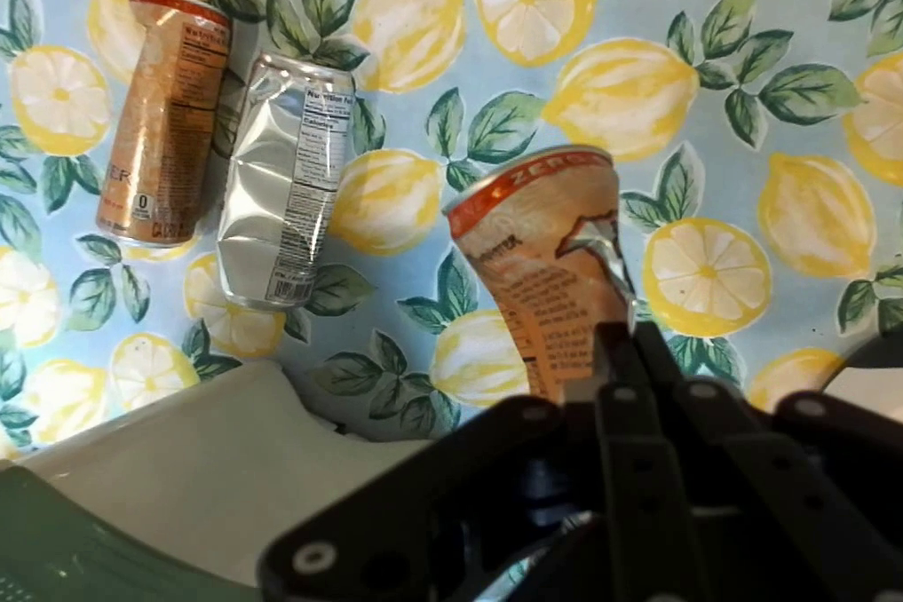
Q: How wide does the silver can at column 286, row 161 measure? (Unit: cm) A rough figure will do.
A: 6 centimetres.
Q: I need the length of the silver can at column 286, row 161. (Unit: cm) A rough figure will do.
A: 15 centimetres.
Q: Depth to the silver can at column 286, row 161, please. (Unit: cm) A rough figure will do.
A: 39 centimetres.
